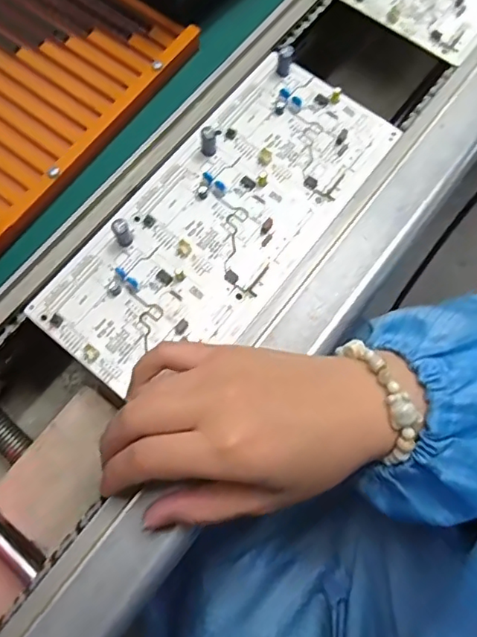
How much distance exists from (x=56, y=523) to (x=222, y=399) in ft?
0.532

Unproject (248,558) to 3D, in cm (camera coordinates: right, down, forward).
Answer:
(0.8, 19.2, 45.1)

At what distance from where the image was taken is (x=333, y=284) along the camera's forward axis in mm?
322

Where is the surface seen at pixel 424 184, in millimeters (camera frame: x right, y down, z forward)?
(120, -87, 344)

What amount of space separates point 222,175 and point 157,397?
0.547 ft

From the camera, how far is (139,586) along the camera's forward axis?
280 mm

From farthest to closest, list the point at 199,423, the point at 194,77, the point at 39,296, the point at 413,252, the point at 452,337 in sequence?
the point at 413,252 → the point at 194,77 → the point at 39,296 → the point at 452,337 → the point at 199,423

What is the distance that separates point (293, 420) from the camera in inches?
9.83

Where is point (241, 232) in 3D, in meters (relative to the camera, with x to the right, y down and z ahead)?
(0.002, -0.056, 0.340)

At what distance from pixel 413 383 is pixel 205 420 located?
113mm

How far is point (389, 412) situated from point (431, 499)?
0.205ft

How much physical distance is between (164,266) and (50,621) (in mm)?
194

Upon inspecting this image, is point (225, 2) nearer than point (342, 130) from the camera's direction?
No

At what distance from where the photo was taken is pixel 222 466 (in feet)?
0.775

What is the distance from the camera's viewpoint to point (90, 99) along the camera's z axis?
0.339m

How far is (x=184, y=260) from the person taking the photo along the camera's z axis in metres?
0.333

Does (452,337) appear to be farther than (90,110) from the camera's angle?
No

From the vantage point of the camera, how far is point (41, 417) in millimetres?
404

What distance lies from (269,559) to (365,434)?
232 millimetres

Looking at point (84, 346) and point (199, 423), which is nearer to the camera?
point (199, 423)

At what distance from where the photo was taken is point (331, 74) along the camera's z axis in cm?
51.8

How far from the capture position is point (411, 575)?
37.5 centimetres

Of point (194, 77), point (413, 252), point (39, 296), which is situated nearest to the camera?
point (39, 296)
